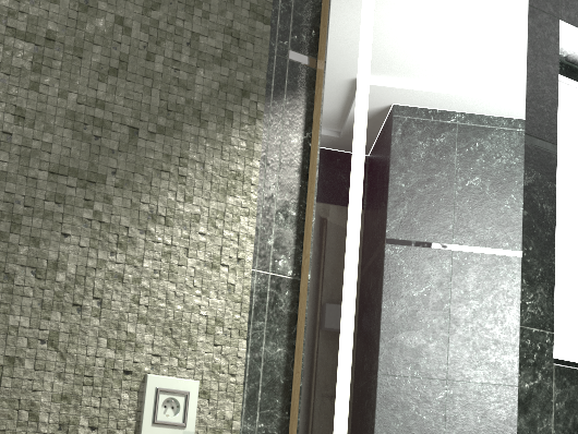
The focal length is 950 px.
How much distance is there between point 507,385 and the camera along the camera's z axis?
8.16ft

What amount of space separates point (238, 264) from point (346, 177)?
36cm

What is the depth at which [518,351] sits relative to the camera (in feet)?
8.30

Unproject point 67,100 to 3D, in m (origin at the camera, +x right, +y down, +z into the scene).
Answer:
(-0.47, -0.24, 2.05)

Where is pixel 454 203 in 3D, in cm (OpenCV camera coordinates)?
(44, -4, 251)

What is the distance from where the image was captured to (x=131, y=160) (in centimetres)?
211

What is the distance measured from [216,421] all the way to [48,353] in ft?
1.31

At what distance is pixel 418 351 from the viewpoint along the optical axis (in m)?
2.35

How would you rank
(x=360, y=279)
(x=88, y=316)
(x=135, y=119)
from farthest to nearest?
(x=360, y=279), (x=135, y=119), (x=88, y=316)

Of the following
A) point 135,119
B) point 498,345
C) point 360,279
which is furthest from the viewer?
point 498,345

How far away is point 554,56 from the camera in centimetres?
291

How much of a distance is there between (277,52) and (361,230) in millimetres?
481

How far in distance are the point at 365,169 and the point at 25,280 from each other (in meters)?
0.89

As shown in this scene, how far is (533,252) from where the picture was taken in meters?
2.70

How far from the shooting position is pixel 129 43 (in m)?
2.16

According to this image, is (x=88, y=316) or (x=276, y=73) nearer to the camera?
(x=88, y=316)

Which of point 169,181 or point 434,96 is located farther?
point 434,96

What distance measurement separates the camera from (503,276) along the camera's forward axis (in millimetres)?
2555

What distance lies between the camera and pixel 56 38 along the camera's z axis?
2072 millimetres

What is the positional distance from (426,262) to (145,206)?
75 cm

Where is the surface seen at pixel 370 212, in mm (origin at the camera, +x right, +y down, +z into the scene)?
(202, -11, 2362)

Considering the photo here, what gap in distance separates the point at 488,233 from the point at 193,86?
2.93 ft

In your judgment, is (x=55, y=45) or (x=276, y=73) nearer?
(x=55, y=45)
